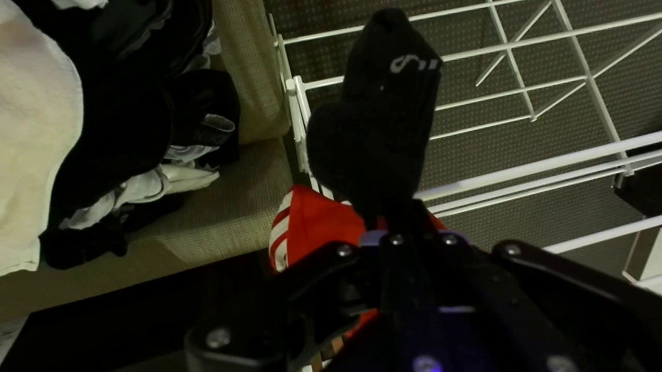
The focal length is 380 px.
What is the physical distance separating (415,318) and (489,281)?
26 mm

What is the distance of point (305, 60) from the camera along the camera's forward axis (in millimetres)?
1221

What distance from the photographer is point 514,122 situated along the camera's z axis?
1.533 m

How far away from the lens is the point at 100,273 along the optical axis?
0.717 metres

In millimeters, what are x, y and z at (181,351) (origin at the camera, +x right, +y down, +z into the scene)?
(-32, 34, 79)

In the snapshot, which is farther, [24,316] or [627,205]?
[627,205]

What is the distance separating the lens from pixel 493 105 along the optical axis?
145.6cm

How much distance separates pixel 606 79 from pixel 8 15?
72.03 inches

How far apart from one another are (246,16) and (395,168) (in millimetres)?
686

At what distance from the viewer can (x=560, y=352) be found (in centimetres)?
7.2

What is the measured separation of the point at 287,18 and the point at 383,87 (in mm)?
1128

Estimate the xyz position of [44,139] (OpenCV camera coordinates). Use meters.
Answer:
(-0.281, -0.046, 0.369)

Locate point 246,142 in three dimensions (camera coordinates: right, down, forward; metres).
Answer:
(-0.199, -0.104, 0.876)

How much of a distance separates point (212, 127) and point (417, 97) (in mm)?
628

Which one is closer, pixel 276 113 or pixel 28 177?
pixel 28 177

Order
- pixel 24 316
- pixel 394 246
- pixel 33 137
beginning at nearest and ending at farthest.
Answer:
1. pixel 394 246
2. pixel 33 137
3. pixel 24 316

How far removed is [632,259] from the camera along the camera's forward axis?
2208 mm

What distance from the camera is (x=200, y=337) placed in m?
0.085

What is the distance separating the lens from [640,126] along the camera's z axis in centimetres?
167.4

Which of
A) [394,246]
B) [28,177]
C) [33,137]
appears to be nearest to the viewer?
[394,246]

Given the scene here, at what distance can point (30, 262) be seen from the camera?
0.530m

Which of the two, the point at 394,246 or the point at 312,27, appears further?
the point at 312,27

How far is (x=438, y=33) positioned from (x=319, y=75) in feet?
1.395
